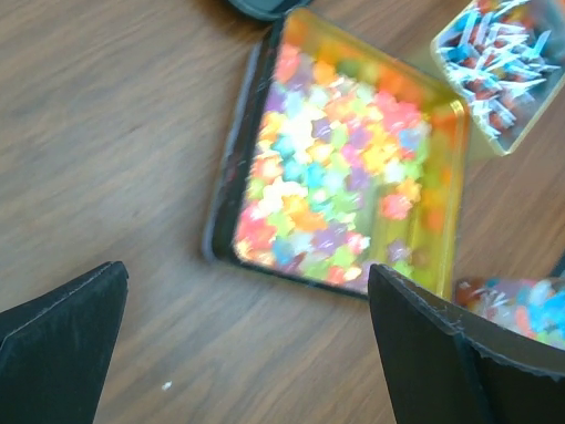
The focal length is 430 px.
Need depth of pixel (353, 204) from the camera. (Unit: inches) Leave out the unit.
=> 12.9
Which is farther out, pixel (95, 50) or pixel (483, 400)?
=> pixel (95, 50)
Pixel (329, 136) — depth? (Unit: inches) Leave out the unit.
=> 12.8
